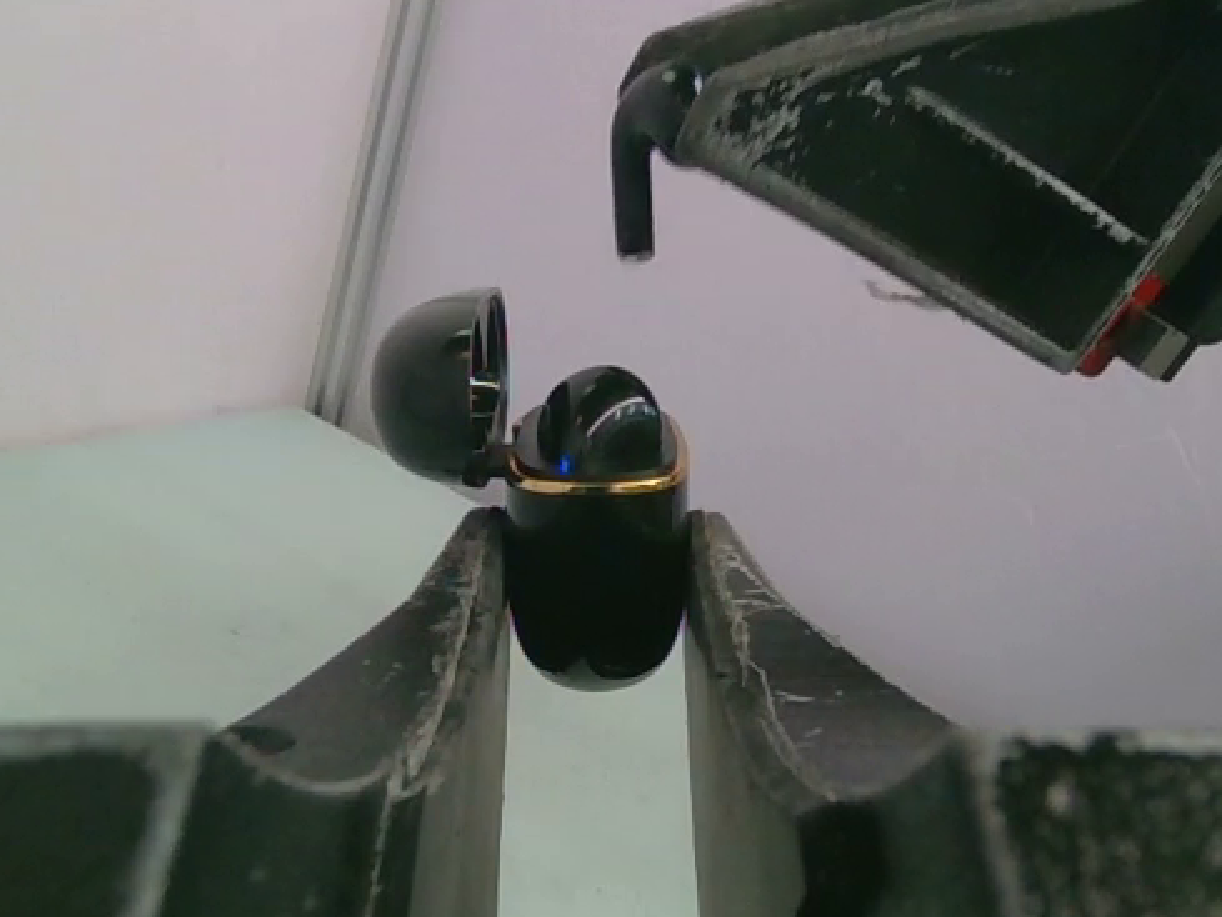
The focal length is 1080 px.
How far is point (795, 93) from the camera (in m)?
0.155
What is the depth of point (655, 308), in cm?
82.4
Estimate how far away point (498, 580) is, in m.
0.122
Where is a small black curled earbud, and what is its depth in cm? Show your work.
Location: (586, 460)
Edge pixels: (439, 301), (672, 645)
Size in the image = √((672 − 439)² + (645 − 301)²) = 415 px
Physical size ≈ 5.0 cm
Distance from the camera = focal length × physical size / size in the image = 1080 × 5.0 / 415 = 13.0 cm
